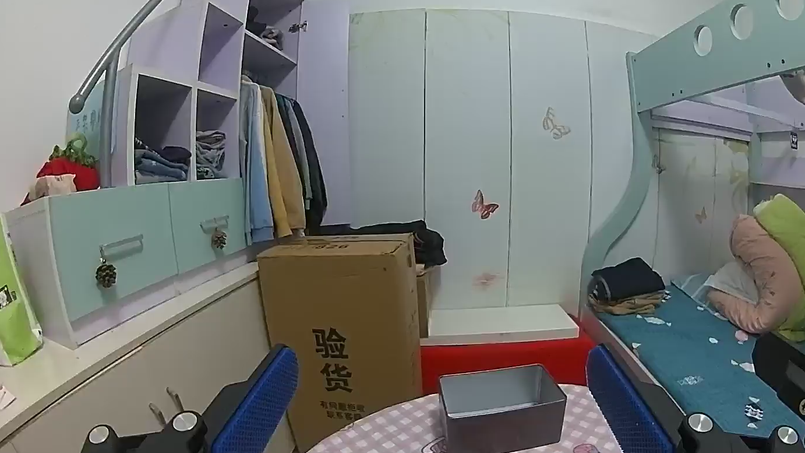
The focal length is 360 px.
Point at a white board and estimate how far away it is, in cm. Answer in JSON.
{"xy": [468, 119], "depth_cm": 160.1}
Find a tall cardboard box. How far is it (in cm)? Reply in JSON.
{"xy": [338, 298], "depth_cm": 98.4}
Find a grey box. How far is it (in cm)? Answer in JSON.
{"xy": [526, 422], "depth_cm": 37.4}
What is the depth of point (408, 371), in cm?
105.6
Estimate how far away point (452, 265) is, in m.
1.731
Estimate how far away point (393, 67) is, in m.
1.556
